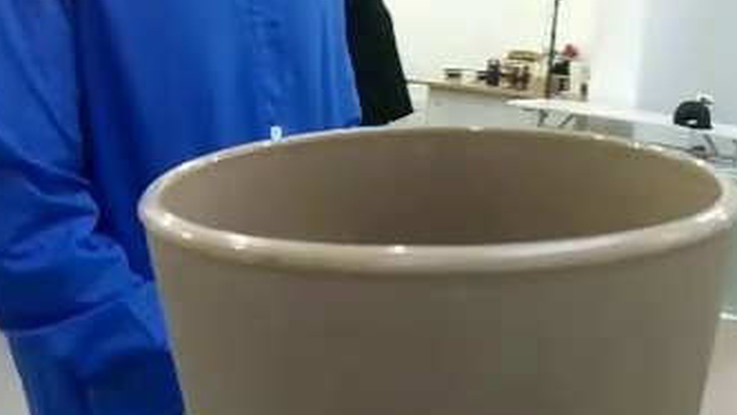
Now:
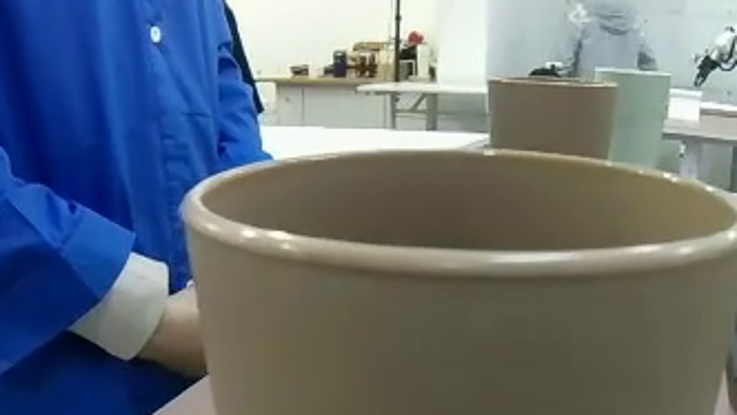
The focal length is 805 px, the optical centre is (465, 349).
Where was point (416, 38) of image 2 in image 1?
[571, 52]
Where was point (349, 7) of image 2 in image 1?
[509, 15]
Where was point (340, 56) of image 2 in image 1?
[494, 65]
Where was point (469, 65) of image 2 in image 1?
[620, 89]
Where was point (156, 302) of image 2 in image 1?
hidden
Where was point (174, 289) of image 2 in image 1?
hidden
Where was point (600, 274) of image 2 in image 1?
moved
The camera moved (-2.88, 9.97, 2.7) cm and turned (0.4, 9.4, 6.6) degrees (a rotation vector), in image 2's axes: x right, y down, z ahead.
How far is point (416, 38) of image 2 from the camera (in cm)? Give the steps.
In image 1: (571, 52)
Lens distortion: too large to triangulate
Depth ≈ 372.0 cm
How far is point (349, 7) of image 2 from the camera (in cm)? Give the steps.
In image 1: (509, 15)
Lens distortion: too large to triangulate
Depth ≈ 386.9 cm
